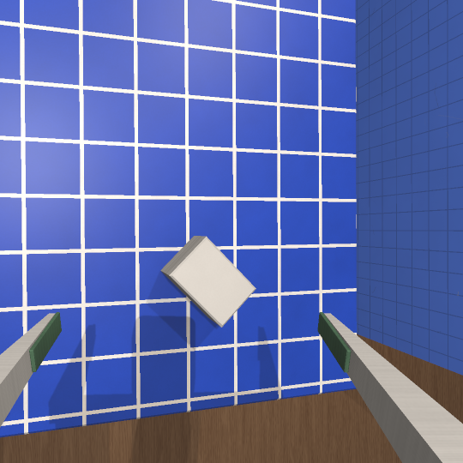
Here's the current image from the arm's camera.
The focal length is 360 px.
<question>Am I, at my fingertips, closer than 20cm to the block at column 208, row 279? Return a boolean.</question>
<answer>true</answer>
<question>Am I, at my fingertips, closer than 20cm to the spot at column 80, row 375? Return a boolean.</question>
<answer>true</answer>
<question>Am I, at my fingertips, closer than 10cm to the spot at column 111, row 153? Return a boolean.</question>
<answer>false</answer>
